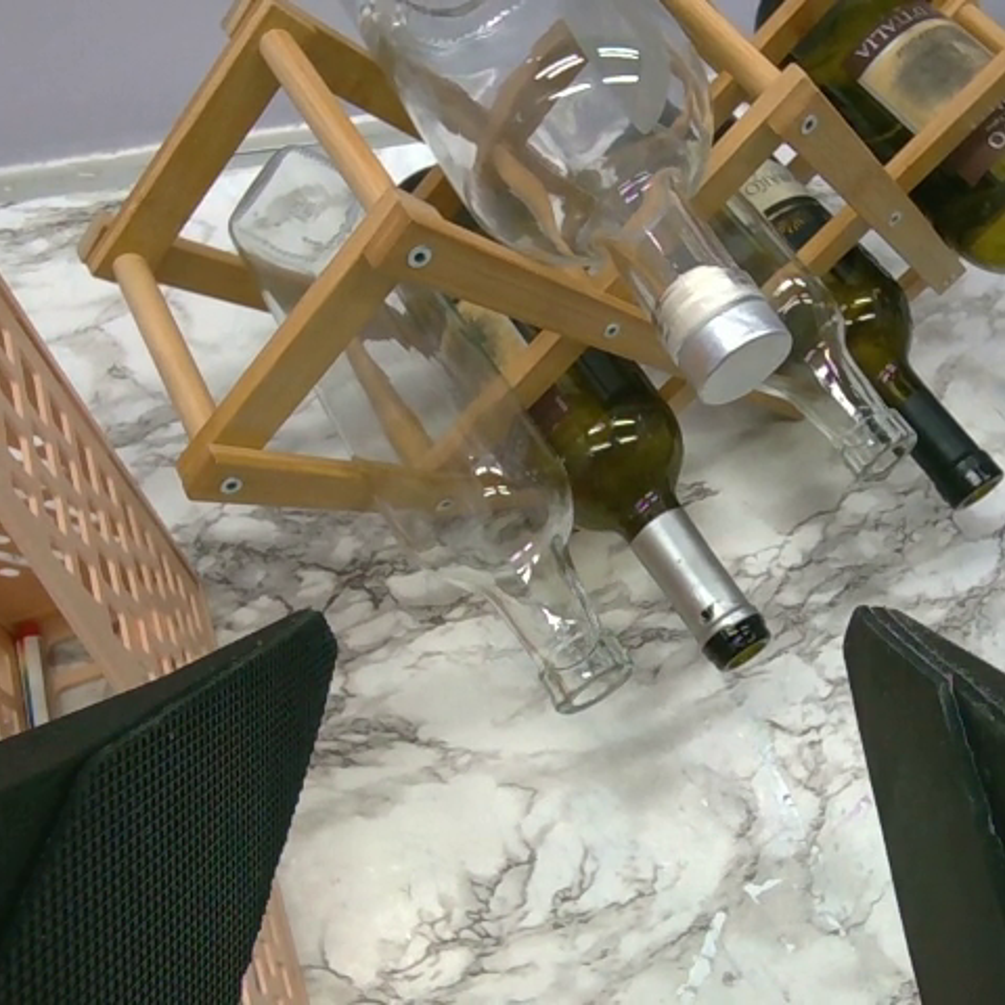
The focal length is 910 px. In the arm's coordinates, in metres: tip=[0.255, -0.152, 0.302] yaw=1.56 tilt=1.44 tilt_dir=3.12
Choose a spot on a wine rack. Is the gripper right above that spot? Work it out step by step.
Wine rack: pixel (287, 53)
Going straight down, the gripper lands at: (532, 916)
Error right in the image ~ -0.103 m
Error up in the image ~ 0.232 m
Image right, in the arm's axes = (cos(yaw), sin(yaw)) = (cos(1.56), sin(1.56)) = (0.011, 1.000)
Image up, in the arm's axes = (-sin(yaw), cos(yaw)) = (-1.000, 0.011)
Move = error right * image right + error up * image up = -0.103 * (0.011, 1.000) + 0.232 * (-1.000, 0.011) = (-0.233, -0.100) m
New position = tip + move = (0.255, -0.152) + (-0.233, -0.100) = (0.022, -0.252) m
Length of the move = sqrt((-0.233)**2 + (-0.100)**2) = 0.254 m
Lined up (within 0.02 m)? 0.254 >= 0.02, so no
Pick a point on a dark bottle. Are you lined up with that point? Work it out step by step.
Dark bottle: pixel (892, 57)
Going straight down, the gripper lands at: (532, 916)
Error right in the image ~ 0.150 m
Error up in the image ~ 0.360 m
Image right, in the arm's axes = (cos(yaw), sin(yaw)) = (cos(1.56), sin(1.56)) = (0.011, 1.000)
Image up, in the arm's axes = (-sin(yaw), cos(yaw)) = (-1.000, 0.011)
Move = error right * image right + error up * image up = 0.150 * (0.011, 1.000) + 0.360 * (-1.000, 0.011) = (-0.358, 0.154) m
New position = tip + move = (0.255, -0.152) + (-0.358, 0.154) = (-0.103, 0.002) m
Length of the move = sqrt((-0.358)**2 + 0.154**2) = 0.390 m
Lined up (within 0.02 m)? 0.390 >= 0.02, so no
